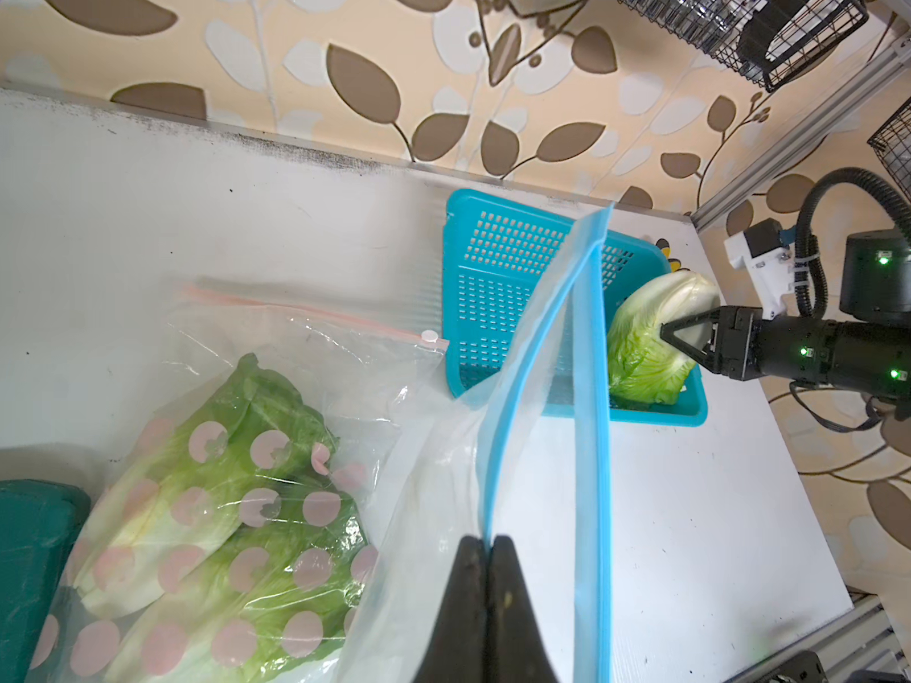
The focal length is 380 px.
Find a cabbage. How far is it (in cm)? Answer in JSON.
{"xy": [646, 354], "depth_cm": 46.5}
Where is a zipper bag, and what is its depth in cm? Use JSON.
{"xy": [590, 413], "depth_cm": 9.9}
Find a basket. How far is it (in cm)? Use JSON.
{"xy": [510, 254], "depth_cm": 54.9}
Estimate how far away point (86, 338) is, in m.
0.351
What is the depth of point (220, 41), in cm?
42.9
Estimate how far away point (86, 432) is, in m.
0.326
